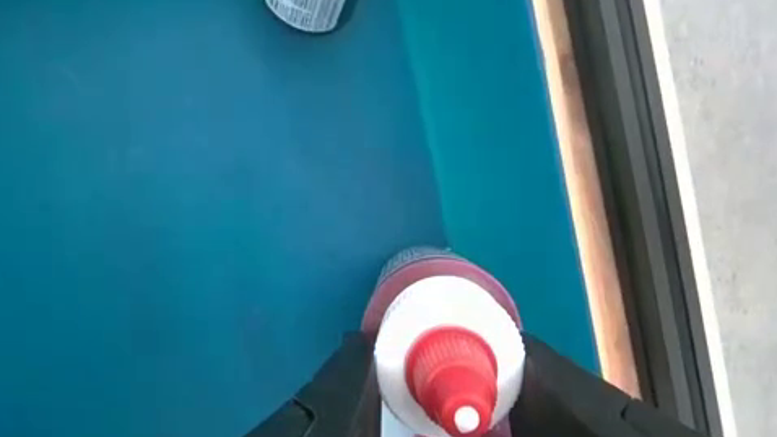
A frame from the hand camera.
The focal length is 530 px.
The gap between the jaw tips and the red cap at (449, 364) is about 1.0 in.
